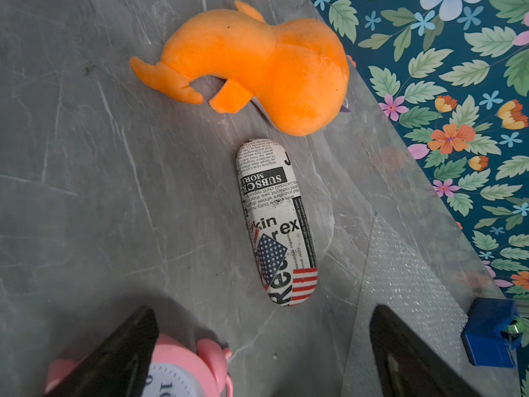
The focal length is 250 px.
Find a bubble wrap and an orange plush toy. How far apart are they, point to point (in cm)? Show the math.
Bubble wrap: pixel (402, 283), depth ≈ 40.6 cm
Orange plush toy: pixel (284, 64), depth ≈ 25.0 cm
Offset in the image plane ≈ 33.2 cm
Depth offset = 40.6 - 25.0 = 15.6 cm
Total distance = √(offset in the image plane² + depth offset²) = √(33.2² + 15.6²) = 36.7 cm
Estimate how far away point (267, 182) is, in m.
0.251
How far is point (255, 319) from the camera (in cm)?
24.0
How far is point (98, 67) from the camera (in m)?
0.215
